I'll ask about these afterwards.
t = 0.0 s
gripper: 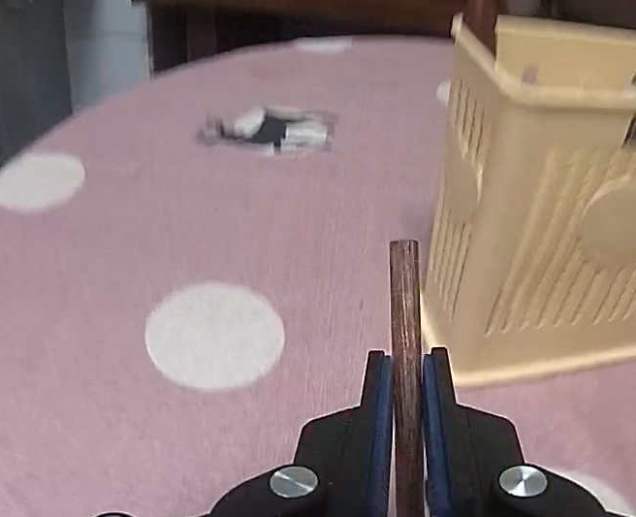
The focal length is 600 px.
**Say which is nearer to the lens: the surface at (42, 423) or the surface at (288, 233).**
the surface at (42, 423)

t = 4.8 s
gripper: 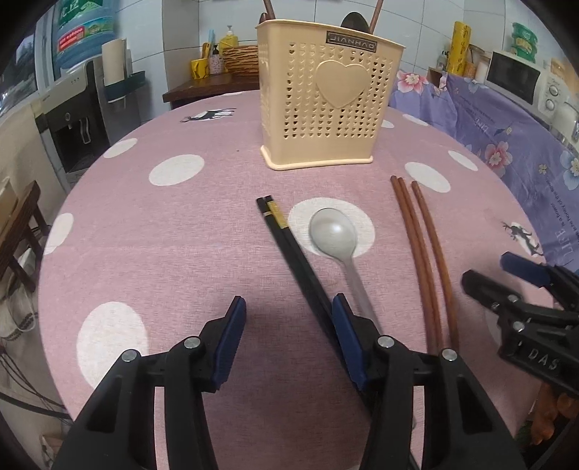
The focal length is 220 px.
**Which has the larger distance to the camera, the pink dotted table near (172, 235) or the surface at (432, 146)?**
the surface at (432, 146)

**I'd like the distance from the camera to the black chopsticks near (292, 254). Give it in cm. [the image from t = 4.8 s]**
15.1 centimeters

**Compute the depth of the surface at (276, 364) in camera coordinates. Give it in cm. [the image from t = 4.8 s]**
10.7 centimeters

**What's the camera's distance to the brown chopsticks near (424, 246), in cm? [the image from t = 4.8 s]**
16.2 centimeters

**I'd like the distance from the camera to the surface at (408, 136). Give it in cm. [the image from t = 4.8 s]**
35.0 centimeters

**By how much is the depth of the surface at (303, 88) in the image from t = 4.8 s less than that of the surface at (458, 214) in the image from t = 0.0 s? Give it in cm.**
7.3 centimeters

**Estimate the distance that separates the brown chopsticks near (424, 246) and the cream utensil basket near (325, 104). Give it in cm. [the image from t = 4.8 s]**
15.6 centimeters

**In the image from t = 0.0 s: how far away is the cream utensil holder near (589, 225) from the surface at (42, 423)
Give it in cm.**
25.4 centimeters

